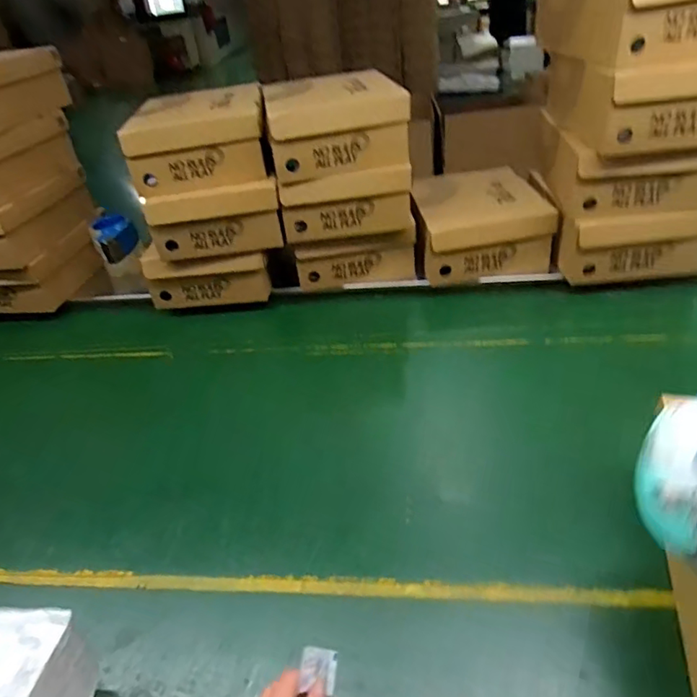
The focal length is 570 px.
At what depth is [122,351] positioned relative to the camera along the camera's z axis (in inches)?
42.07

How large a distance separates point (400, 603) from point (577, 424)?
39.8 centimetres

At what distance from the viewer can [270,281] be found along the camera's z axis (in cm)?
113.9

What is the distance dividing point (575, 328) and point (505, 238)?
21.5 cm

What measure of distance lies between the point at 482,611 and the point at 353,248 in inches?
27.80

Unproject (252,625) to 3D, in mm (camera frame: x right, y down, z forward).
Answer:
(-103, 295, 604)

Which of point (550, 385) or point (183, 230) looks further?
point (183, 230)

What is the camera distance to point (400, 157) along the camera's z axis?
995 mm

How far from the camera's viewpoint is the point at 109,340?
124.8 centimetres

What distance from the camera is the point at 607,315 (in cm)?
101.0

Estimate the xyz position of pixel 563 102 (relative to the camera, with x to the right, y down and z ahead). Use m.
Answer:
(0.403, -0.461, 1.063)

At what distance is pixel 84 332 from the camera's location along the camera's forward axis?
4.044ft

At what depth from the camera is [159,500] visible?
2.400ft

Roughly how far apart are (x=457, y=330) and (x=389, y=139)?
13.95 inches

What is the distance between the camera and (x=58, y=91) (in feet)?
3.797

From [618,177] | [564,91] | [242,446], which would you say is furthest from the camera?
[564,91]

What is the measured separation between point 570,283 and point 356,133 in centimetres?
48.1

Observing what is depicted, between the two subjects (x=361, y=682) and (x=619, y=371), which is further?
(x=619, y=371)

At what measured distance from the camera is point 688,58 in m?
0.861

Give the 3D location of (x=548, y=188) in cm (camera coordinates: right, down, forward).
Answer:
(40.6, -32.5, 115.2)

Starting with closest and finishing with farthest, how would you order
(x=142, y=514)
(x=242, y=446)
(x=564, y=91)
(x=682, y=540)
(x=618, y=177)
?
(x=682, y=540)
(x=142, y=514)
(x=242, y=446)
(x=618, y=177)
(x=564, y=91)

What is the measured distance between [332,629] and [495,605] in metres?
0.172

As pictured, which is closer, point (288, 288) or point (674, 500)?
point (674, 500)
